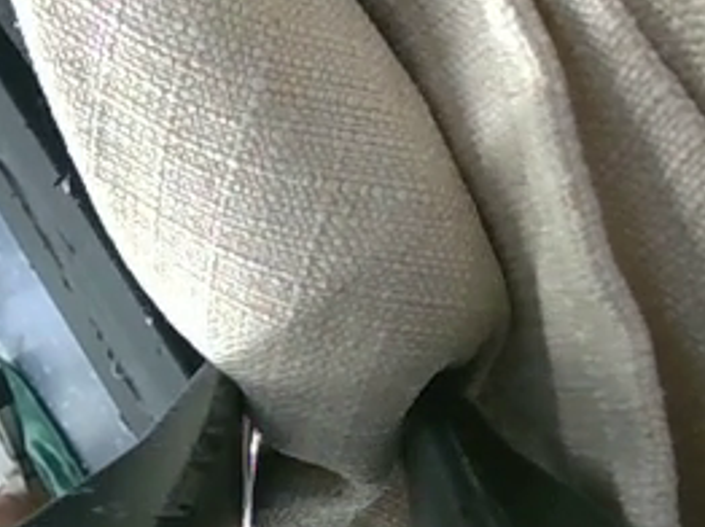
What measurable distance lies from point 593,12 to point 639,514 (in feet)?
0.16

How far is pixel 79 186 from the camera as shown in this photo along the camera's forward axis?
1.036ft

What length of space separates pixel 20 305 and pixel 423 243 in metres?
0.48

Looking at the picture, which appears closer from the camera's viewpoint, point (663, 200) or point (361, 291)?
point (663, 200)

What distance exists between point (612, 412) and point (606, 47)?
0.04 metres

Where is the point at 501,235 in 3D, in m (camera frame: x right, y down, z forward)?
(0.016, -0.003, 0.114)

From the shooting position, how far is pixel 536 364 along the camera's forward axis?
116 millimetres

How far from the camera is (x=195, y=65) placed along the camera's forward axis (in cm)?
10.4

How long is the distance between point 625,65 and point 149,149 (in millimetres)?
49

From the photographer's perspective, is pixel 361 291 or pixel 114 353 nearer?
pixel 361 291

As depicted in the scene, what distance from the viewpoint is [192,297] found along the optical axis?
11.8 centimetres

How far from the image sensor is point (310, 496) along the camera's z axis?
13.1 cm

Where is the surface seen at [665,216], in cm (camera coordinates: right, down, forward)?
(2.7, -0.4, 9.1)

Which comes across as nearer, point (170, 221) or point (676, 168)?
point (676, 168)

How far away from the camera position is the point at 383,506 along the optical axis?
0.14 metres

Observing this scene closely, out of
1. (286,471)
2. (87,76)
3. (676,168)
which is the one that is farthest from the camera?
(286,471)

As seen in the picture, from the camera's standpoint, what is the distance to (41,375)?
0.63m

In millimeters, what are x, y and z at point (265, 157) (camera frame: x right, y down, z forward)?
(-9, -11, 106)

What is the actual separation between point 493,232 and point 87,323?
0.941ft

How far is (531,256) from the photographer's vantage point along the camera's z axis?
108 mm

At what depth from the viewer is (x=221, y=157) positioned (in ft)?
0.35

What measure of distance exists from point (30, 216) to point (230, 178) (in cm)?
29.0

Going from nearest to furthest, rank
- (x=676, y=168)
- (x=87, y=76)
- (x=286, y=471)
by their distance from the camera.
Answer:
(x=676, y=168) < (x=87, y=76) < (x=286, y=471)
